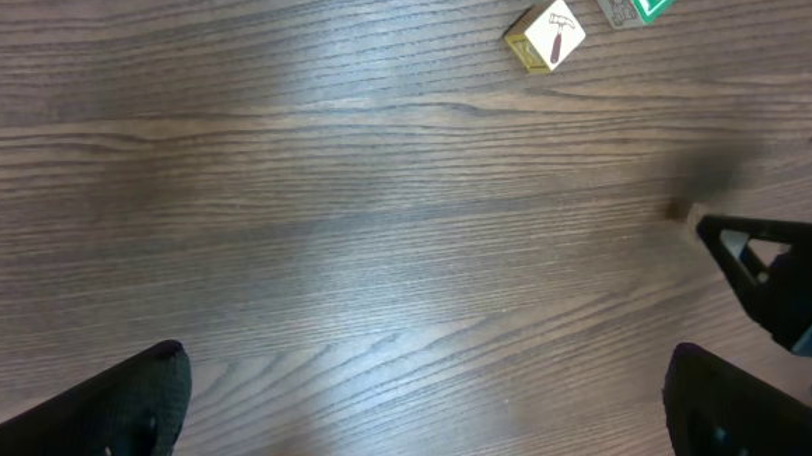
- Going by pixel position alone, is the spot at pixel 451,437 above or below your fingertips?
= below
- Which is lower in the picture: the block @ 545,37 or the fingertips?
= the fingertips
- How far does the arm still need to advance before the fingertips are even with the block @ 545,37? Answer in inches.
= 8.3
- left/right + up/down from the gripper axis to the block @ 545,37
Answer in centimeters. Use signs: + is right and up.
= +7.3, +4.5
